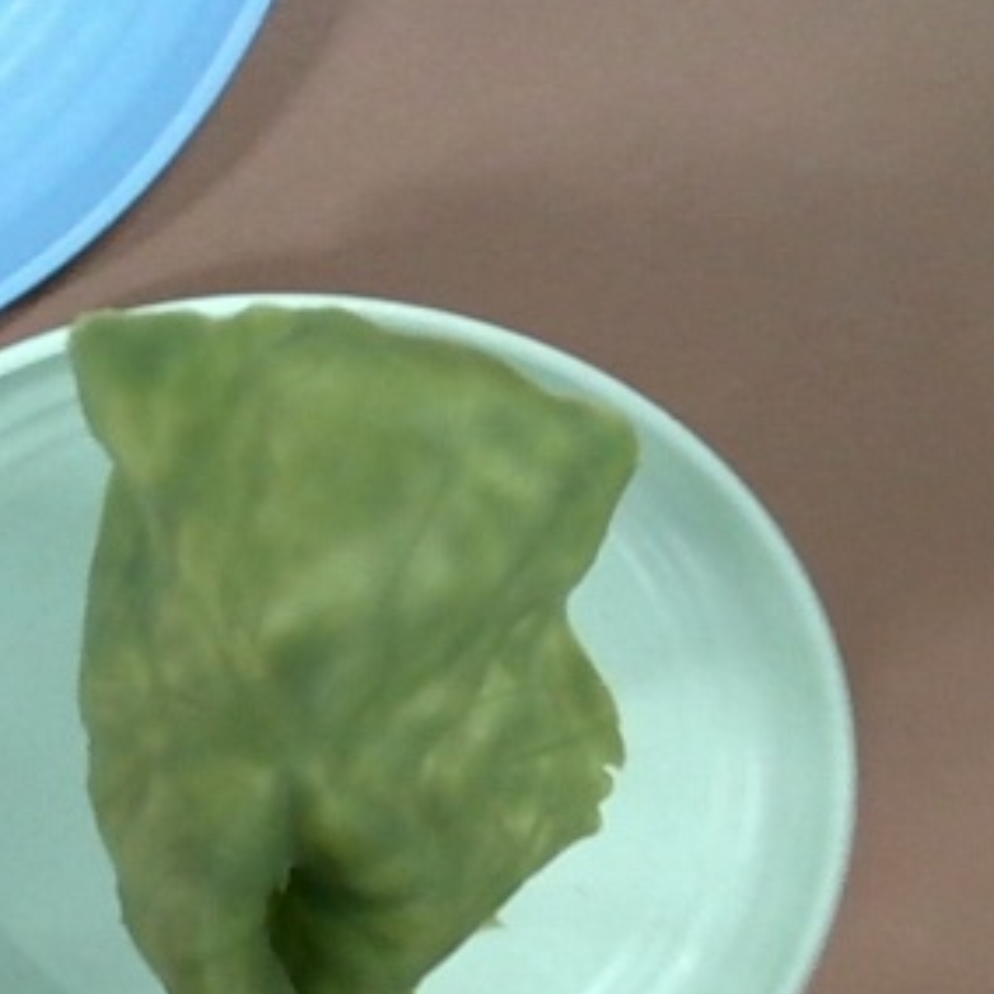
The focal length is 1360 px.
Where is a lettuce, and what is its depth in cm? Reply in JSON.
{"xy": [348, 708], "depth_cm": 12.0}
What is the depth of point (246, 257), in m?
0.212
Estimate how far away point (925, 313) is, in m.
0.231
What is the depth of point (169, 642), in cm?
11.9
